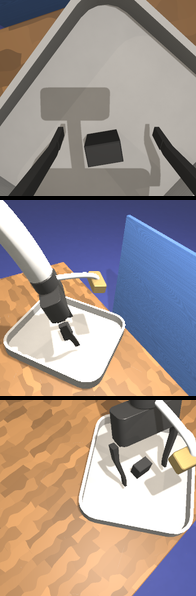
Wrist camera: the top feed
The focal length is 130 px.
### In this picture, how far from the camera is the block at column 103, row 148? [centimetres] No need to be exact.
Roughly 15 centimetres from the viewpoint.

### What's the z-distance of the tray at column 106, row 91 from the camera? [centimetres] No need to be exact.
Looks like 17 centimetres.

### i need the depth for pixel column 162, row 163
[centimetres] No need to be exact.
I'd estimate 19 centimetres.

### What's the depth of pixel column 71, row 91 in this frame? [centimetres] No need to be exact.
18 centimetres, roughly.

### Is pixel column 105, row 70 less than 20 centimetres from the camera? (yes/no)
yes

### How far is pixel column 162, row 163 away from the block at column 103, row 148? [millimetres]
About 103 millimetres apart.

